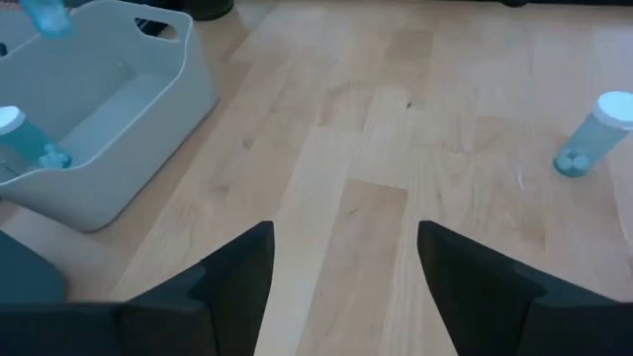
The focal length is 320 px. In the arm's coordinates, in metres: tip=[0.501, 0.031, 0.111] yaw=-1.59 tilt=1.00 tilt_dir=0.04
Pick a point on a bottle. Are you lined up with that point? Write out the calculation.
Bottle: pixel (605, 128)
Spot straight below the gripper: (352, 320)
Offset right in the picture ≈ 0.163 m
Offset up in the picture ≈ 0.094 m
Picture right, in the arm's axes = (cos(yaw), sin(yaw)) = (cos(-1.59), sin(-1.59)) = (-0.019, -1.000)
Picture up, in the arm's axes = (-sin(yaw), cos(yaw)) = (1.000, -0.019)
Move = offset right × picture right + offset up × picture up = 0.163 × (-0.019, -1.000) + 0.094 × (1.000, -0.019) = (0.091, -0.165) m
Goal = tip + move = (0.501, 0.031) + (0.091, -0.165) = (0.592, -0.134) m
Distance to move = √(0.091² + (-0.165)²) = 0.188 m
Lined up (within 0.02 m)? 0.188 ≥ 0.02, so no
